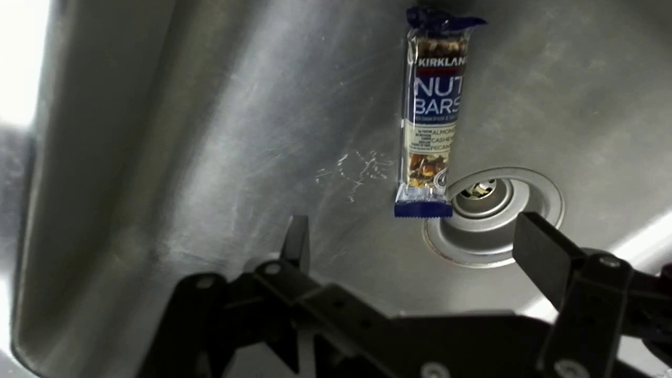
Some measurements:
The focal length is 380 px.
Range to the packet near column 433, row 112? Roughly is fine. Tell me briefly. 243 mm.
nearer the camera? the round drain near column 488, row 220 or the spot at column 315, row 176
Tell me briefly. The spot at column 315, row 176 is closer.
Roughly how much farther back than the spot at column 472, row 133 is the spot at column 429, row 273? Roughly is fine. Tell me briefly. Around 94 mm, I think.
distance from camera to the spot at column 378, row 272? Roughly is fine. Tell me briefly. Depth: 366 mm.
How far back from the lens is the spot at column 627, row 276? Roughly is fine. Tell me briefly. Its depth is about 103 mm.
